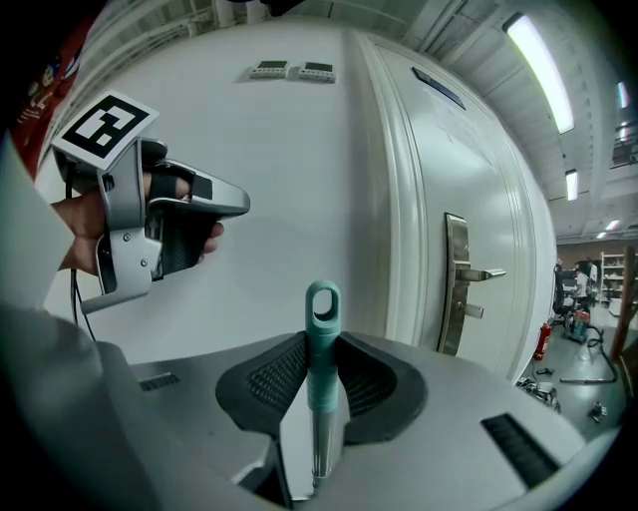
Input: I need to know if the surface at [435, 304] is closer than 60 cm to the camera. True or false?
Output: true
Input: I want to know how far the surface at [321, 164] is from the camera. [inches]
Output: About 9 in.
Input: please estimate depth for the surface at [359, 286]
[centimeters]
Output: It's 22 cm away.
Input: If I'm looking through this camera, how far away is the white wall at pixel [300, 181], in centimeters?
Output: Estimated at 21 cm.
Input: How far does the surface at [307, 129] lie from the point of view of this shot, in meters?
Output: It's roughly 0.22 m from the lens.
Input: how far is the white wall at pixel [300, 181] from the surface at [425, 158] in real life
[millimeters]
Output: They're about 289 mm apart.
